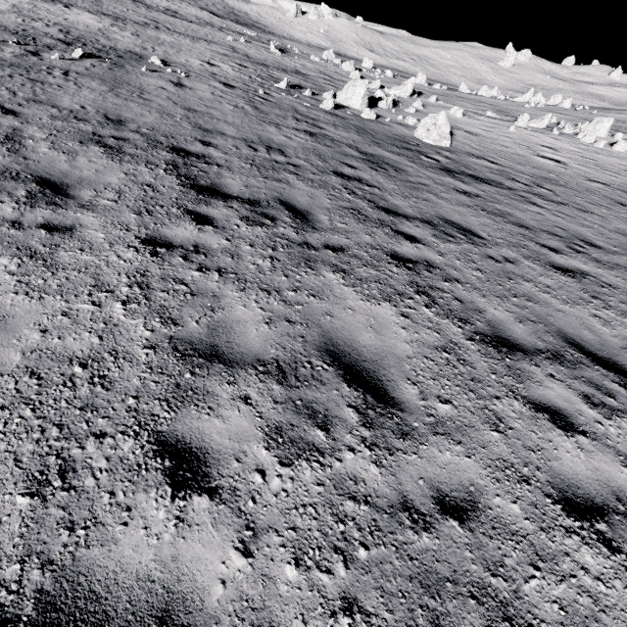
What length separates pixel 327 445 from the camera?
2.88 m

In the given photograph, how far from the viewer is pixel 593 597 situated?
244 centimetres

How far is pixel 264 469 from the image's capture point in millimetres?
2600

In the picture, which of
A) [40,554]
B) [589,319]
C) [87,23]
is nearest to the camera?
[40,554]

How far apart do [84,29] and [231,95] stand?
38.7 feet

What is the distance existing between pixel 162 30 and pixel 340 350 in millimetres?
32149

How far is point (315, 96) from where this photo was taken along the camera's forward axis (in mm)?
17750

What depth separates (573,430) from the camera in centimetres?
366

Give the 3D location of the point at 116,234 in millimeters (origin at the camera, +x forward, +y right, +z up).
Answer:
(4516, -2843, 1136)

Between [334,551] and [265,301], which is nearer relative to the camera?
[334,551]

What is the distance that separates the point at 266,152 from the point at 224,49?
76.1ft

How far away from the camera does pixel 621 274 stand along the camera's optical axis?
296 inches

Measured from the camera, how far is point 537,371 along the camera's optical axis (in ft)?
14.1

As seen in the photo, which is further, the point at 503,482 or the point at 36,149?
the point at 36,149

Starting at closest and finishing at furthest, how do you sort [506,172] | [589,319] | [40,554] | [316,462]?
[40,554] → [316,462] → [589,319] → [506,172]

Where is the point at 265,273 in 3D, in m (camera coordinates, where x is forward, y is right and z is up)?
(4.59, -0.70, 0.58)

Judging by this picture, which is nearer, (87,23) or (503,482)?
(503,482)

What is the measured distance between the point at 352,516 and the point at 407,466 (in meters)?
0.72

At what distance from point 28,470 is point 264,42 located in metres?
45.1

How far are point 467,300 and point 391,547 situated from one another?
13.2 feet

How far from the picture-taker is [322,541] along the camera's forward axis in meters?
2.32

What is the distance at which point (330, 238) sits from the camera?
19.1ft

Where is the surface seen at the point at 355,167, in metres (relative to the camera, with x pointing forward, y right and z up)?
(9.48, 1.26, 4.43)
